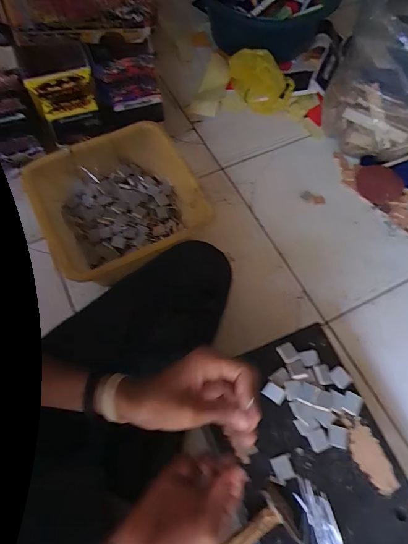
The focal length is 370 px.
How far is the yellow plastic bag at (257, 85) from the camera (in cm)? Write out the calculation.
Edge pixels: (236, 52), (282, 110)
Actual size ~ 17.7 cm
Size in pixels = sqrt((282 - 236)**2 + (110 - 52)**2) = 74 px
Distance = focal length * actual size / size in pixels = 370 * 17.7 / 74 = 88.5 cm
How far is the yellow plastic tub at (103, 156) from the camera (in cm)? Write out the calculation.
Edge pixels: (44, 237), (187, 165)
Actual size ~ 29.6 cm
Size in pixels = sqrt((187 - 44)**2 + (237 - 165)**2) = 160 px
Distance = focal length * actual size / size in pixels = 370 * 29.6 / 160 = 68.5 cm
